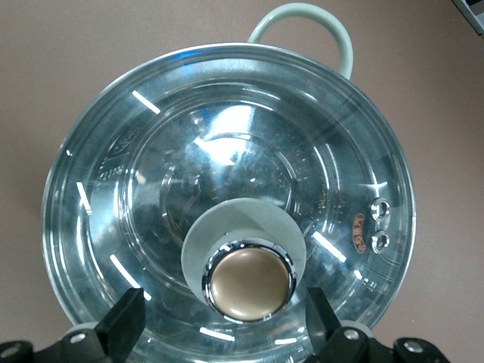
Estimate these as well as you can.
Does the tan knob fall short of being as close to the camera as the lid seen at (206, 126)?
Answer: no
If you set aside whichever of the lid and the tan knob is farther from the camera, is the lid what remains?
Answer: no
